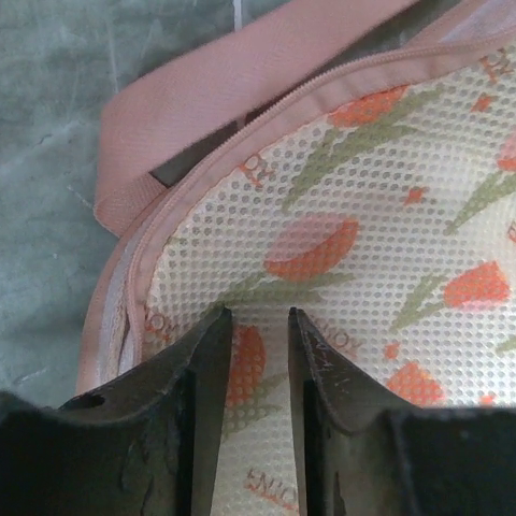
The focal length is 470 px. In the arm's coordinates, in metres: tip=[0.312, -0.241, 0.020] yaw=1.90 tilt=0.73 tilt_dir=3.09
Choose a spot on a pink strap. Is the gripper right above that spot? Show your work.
Pink strap: pixel (225, 80)
Going straight down, the gripper lands at: (257, 315)
Gap right in the picture ~ -0.011 m
Gap up in the picture ~ 0.070 m
Picture right, in the arm's axes = (cos(yaw), sin(yaw)) = (cos(1.90), sin(1.90)) = (-0.323, 0.946)
Picture up, in the arm's axes = (-sin(yaw), cos(yaw)) = (-0.946, -0.323)
Move = gap right * picture right + gap up * picture up = -0.011 * (-0.323, 0.946) + 0.070 * (-0.946, -0.323) = (-0.063, -0.033) m
New position = tip + move = (0.312, -0.241) + (-0.063, -0.033) = (0.249, -0.274) m
Length of the move = sqrt((-0.063)**2 + (-0.033)**2) = 0.071 m
Lined up (within 0.02 m)? 0.071 >= 0.02, so no
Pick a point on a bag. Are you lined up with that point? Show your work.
Bag: pixel (402, 209)
Going straight down, the gripper lands at: (257, 315)
Gap right in the picture ~ 0.043 m
Gap up in the picture ~ 0.035 m
Picture right, in the arm's axes = (cos(yaw), sin(yaw)) = (cos(1.90), sin(1.90)) = (-0.323, 0.946)
Picture up, in the arm's axes = (-sin(yaw), cos(yaw)) = (-0.946, -0.323)
Move = gap right * picture right + gap up * picture up = 0.043 * (-0.323, 0.946) + 0.035 * (-0.946, -0.323) = (-0.047, 0.029) m
New position = tip + move = (0.312, -0.241) + (-0.047, 0.029) = (0.265, -0.212) m
Length of the move = sqrt((-0.047)**2 + 0.029**2) = 0.055 m
Lined up (within 0.02 m)? 0.055 >= 0.02, so no
